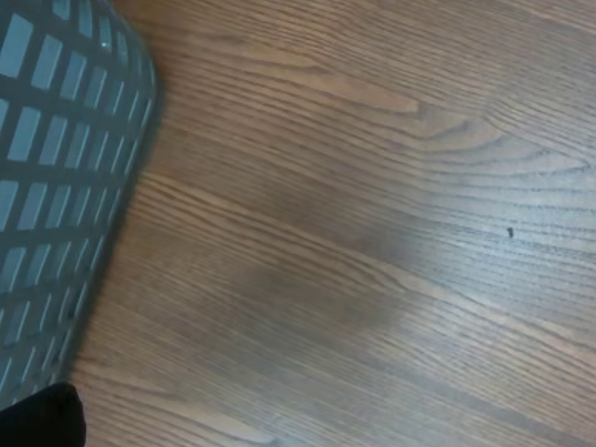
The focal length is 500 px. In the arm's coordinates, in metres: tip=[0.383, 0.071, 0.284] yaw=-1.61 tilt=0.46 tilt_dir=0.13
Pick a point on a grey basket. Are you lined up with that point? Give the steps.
Grey basket: at (2, 91)
Spot straight below the gripper: (367, 278)
Error right in the picture ~ -0.157 m
Error up in the picture ~ 0.096 m
Picture right, in the arm's axes = (cos(yaw), sin(yaw)) = (cos(-1.61), sin(-1.61)) = (-0.039, -0.999)
Picture up, in the arm's axes = (-sin(yaw), cos(yaw)) = (0.999, -0.039)
Move = error right * picture right + error up * picture up = -0.157 * (-0.039, -0.999) + 0.096 * (0.999, -0.039) = (0.102, 0.153) m
Goal = tip + move = (0.383, 0.071) + (0.102, 0.153) = (0.485, 0.224) m
Distance to move = sqrt(0.102**2 + 0.153**2) = 0.184 m
Lined up (within 0.02 m)? 0.184 >= 0.02, so no
